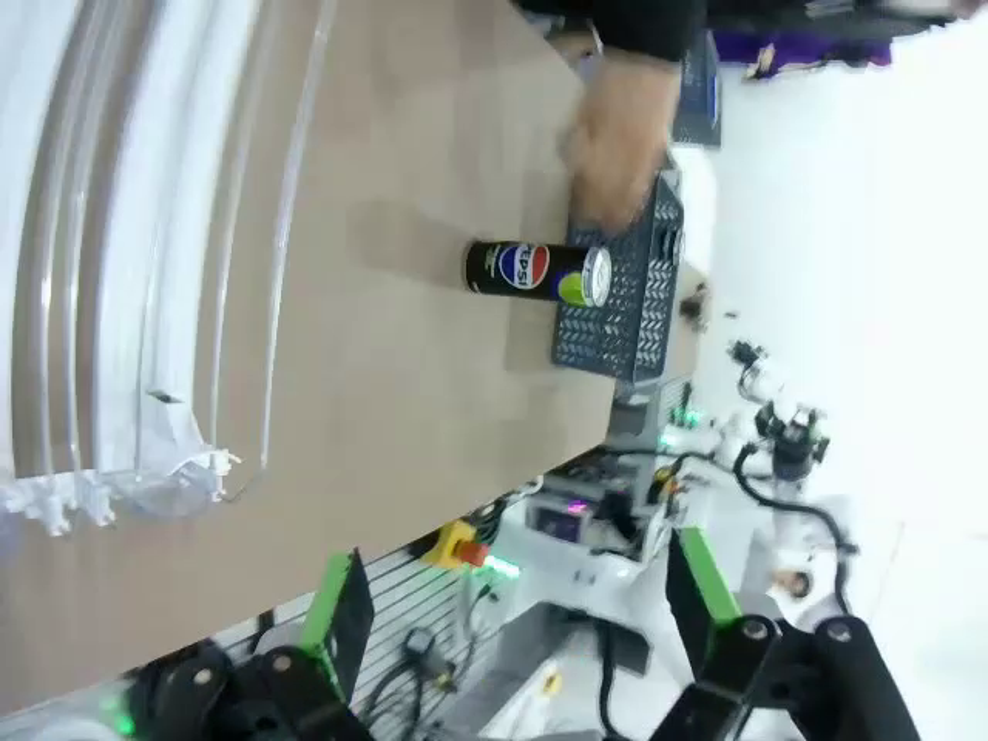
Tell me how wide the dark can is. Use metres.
Looks like 0.051 m.
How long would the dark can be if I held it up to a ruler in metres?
It's 0.144 m long.
